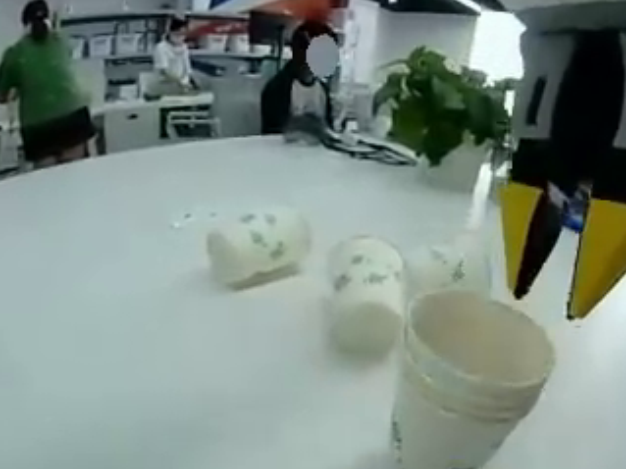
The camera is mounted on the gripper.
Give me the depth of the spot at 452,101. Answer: Maybe 78.0 cm.
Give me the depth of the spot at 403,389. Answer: Maybe 18.2 cm.
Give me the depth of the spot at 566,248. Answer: Maybe 62.6 cm.
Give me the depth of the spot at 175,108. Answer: Maybe 267.4 cm.
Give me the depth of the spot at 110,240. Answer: Maybe 49.7 cm.
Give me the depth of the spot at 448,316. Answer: Maybe 20.9 cm.
